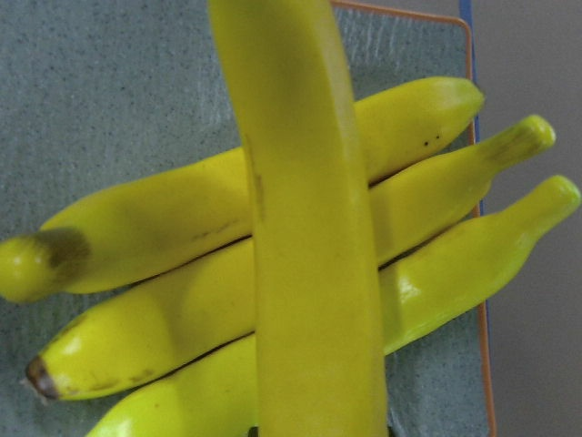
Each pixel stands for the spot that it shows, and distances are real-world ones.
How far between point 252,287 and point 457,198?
0.088m

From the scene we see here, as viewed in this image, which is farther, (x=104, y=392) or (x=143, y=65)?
(x=143, y=65)

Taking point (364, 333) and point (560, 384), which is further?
point (560, 384)

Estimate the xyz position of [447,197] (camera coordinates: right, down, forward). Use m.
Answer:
(0.062, -0.009, 0.168)

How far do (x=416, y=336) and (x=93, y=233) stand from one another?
0.406ft

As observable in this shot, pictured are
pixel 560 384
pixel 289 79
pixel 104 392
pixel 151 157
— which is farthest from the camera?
pixel 560 384

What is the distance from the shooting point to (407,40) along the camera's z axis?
7.90 inches

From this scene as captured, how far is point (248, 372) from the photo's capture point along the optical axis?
0.150m

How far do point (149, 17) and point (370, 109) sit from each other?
0.095 metres

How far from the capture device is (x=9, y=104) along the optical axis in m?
0.148

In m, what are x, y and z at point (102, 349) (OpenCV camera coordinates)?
(-0.063, 0.043, 0.142)

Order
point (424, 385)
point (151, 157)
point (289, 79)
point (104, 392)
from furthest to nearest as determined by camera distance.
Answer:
1. point (424, 385)
2. point (151, 157)
3. point (104, 392)
4. point (289, 79)

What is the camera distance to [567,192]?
15.1cm

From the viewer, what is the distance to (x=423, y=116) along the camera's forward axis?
17.8 cm

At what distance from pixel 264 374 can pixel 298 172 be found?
0.208 feet

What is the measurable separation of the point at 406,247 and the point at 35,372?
141 millimetres

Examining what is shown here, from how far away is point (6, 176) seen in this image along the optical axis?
14.7 cm

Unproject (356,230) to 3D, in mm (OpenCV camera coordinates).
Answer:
(19, 3, 122)

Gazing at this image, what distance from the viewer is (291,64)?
117mm

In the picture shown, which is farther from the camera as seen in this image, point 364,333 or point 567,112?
point 567,112

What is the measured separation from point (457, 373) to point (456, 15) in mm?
229

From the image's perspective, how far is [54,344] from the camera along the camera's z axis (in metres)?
0.142

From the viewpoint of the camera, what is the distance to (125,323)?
144 millimetres
